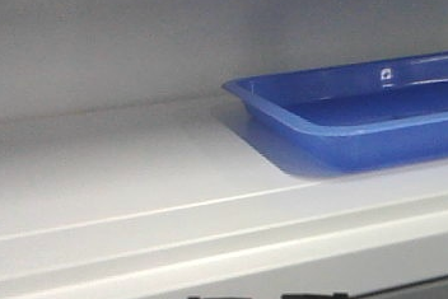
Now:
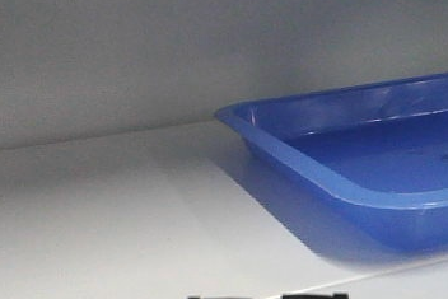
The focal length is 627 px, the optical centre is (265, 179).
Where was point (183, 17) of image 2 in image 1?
[200, 8]
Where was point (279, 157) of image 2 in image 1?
[264, 109]
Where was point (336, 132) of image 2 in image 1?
[319, 101]
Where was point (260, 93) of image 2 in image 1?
[263, 72]
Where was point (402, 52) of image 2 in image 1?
[384, 39]
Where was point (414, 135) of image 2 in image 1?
[379, 102]
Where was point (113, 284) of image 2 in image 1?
[144, 188]
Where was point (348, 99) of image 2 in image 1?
[330, 75]
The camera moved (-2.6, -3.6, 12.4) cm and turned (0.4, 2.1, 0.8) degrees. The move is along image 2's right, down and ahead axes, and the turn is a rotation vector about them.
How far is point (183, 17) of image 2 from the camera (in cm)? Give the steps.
Same point in image 1: (200, 8)
Lens distortion: small
Corrected for the turn = (200, 8) rotated by (-0.4, -2.1, -0.8) degrees = (174, 13)
Parallax in x = 174 − 183 = -9 px, too small to triangulate
Depth by eye ≈ 56.1 cm
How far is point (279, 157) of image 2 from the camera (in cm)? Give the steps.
Same point in image 1: (264, 109)
Lens distortion: small
Corrected for the turn = (264, 109) rotated by (-0.4, -2.1, -0.8) degrees = (240, 114)
Parallax in y = 114 − 157 = -43 px
Pixels from centre = 114 − 179 = -65 px
Depth = (focal length × move down − pixels from centre × move ahead) ÷ parallax = (627 × (-3.6) − (-65) × 12.4) ÷ (-43) = (-2257.2 − (-806)) ÷ (-43) = -1451.2 ÷ (-43) = 33.7 cm
